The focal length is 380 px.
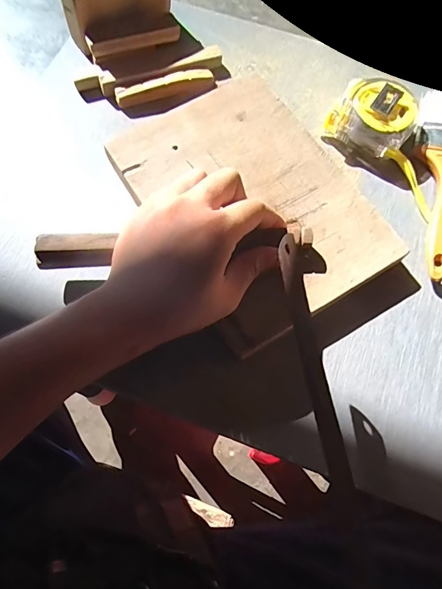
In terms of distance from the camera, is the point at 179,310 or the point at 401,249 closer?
the point at 179,310

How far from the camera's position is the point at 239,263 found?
27.1cm

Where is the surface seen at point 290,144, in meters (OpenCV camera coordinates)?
(0.058, -0.128, 0.344)

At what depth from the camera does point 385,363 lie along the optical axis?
0.295 meters

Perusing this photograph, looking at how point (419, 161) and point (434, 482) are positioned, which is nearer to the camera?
point (434, 482)

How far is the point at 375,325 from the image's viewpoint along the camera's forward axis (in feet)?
1.005

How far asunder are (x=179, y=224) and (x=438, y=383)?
225 millimetres

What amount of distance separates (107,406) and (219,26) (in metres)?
0.638

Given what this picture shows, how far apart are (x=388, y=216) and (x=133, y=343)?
0.247 metres

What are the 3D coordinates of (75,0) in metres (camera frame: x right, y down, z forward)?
(-0.127, -0.253, 0.348)

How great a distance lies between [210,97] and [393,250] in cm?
20.6

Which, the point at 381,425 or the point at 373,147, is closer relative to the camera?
the point at 381,425

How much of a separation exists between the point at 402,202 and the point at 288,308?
156mm

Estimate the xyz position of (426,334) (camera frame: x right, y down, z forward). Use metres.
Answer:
(0.160, 0.032, 0.306)

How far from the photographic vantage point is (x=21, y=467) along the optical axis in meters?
0.332

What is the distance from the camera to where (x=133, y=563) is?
0.949 ft

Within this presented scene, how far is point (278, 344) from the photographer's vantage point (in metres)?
0.284

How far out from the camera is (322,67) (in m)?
0.407

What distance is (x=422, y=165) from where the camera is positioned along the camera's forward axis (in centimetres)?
36.5

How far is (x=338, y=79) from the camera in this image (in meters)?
0.401

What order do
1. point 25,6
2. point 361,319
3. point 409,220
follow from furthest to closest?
point 25,6 → point 409,220 → point 361,319

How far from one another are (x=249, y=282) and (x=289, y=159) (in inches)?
5.07

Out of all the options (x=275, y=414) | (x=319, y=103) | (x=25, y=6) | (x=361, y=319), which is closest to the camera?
(x=275, y=414)
